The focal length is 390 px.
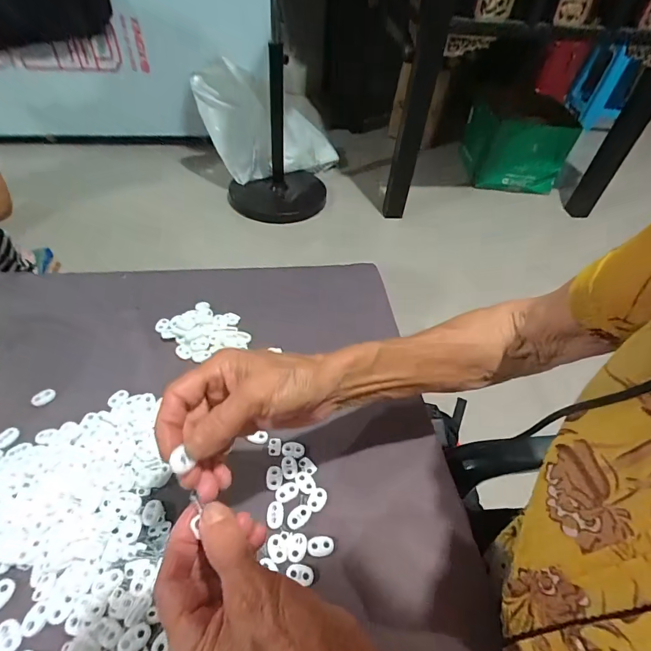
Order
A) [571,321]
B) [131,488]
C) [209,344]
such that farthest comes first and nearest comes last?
[209,344], [131,488], [571,321]

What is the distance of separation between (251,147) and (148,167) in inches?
22.10

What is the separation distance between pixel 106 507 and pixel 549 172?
6.819 ft

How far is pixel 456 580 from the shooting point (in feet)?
1.082

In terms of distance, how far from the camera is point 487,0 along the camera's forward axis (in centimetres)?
106.7

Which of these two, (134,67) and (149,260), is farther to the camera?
(134,67)

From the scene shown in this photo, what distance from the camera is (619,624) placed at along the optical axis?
219mm

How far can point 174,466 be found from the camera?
8.99 inches

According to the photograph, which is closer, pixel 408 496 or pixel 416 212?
pixel 408 496

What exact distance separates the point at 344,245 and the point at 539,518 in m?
1.458

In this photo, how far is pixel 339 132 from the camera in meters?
2.010

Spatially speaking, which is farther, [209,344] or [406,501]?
[209,344]

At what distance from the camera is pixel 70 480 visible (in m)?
0.334

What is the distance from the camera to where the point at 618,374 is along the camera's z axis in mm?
245

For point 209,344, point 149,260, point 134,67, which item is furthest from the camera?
point 134,67

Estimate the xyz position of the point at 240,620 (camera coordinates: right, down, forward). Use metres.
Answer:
(-0.039, 0.135, 0.174)

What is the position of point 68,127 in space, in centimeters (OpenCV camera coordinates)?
(-109.2, -84.0, 165.6)

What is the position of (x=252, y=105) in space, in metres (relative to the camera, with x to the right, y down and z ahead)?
(-0.274, -0.822, 1.473)

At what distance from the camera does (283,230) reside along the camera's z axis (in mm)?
1529

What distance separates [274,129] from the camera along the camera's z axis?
1542 millimetres

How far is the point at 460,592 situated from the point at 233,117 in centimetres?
162.8

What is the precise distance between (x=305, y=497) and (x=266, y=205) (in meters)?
1.448

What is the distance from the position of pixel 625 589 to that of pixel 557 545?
1.80 inches
